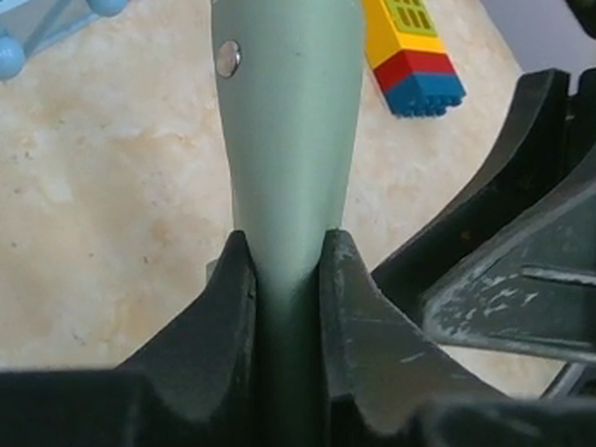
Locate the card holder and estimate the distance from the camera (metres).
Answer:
[292,117], 0.126 metres

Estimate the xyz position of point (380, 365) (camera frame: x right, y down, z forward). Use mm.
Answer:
(9, 16, 85)

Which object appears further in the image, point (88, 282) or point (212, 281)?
point (88, 282)

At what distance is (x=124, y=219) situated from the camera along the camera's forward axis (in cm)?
36.1

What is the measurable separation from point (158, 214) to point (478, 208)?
17.9cm

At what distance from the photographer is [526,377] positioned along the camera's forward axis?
0.543 metres

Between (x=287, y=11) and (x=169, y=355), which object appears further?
(x=287, y=11)

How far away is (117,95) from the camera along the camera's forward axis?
38.8 centimetres

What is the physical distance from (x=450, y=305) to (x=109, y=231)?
0.195 meters

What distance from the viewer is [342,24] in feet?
0.444

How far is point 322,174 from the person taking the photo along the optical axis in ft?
0.418

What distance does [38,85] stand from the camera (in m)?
0.358

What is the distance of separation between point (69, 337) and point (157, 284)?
53 mm

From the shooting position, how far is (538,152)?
0.266m

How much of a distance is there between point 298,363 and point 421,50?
1.589 feet

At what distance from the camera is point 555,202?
0.716 ft

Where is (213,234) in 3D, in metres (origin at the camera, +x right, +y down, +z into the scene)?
(-0.045, 0.005, 0.395)

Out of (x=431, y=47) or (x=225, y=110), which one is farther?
(x=431, y=47)
